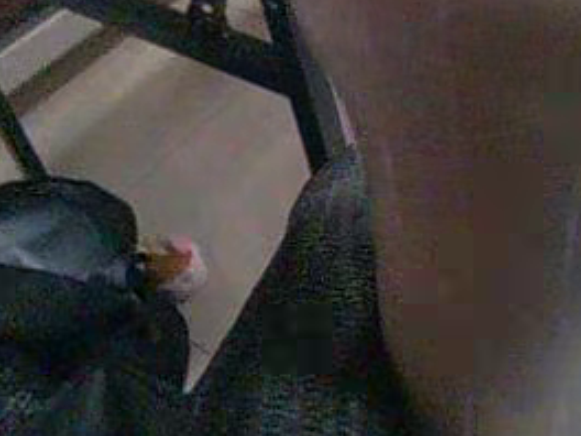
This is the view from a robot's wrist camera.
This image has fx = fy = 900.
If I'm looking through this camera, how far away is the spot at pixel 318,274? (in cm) Close to 6.9 cm.
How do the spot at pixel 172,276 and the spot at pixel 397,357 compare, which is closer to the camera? It's the spot at pixel 397,357.
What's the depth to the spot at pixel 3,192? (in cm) It's about 106.8 cm away.
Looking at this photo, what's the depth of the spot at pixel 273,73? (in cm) The camera is 60.0 cm from the spot at pixel 273,73.
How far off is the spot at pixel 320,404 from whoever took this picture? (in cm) 6.1 cm.
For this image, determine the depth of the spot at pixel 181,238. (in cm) Its depth is about 117.2 cm.
